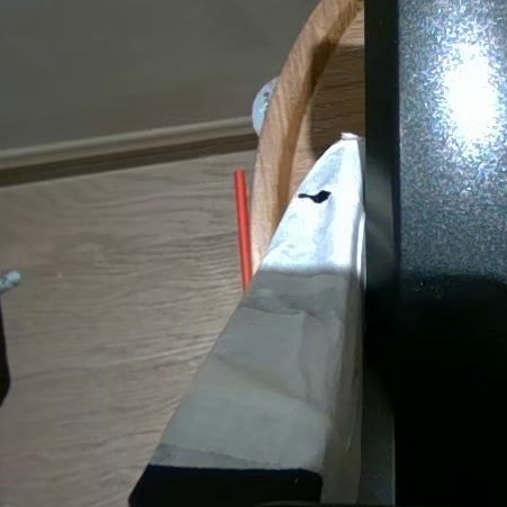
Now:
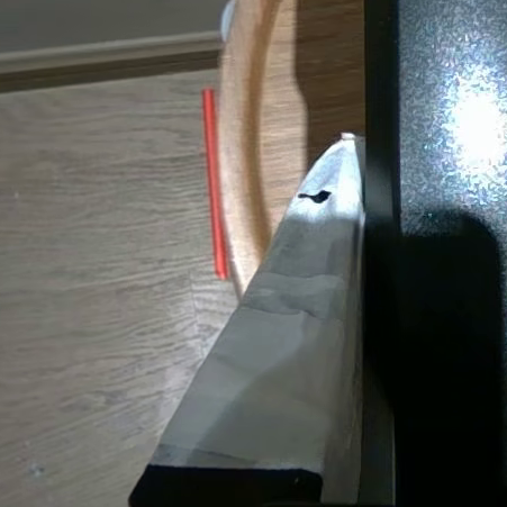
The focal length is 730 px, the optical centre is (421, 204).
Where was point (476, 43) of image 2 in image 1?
moved
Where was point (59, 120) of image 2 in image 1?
[101, 203]
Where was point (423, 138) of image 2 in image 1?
moved
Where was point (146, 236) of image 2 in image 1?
[181, 313]
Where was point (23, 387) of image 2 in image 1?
[61, 460]
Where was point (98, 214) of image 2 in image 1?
[136, 292]
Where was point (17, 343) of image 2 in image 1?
[57, 417]
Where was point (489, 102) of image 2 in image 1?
moved
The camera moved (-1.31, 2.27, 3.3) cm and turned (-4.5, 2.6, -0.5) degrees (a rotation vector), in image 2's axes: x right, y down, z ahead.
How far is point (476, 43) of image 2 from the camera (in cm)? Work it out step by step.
In image 1: it moved, so can't triangulate
Estimated depth: about 9.3 cm
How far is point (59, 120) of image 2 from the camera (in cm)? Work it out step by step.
In image 1: (101, 203)
Lens distortion: small
With the camera's turn undone = (101, 203) rotated by (4.5, -2.6, 0.5) degrees = (60, 142)
Shift in y = 142 - 120 = 22 px
Pixels from centre = 142 - 204 = -62 px
Depth = (focal length * move down - pixels from centre * move ahead) / shift = (730 * 2.27 - (-62) * 3.3) / 22 = (1657.1 - (-204.6)) / 22 = 1861.7 / 22 = 84.6 cm
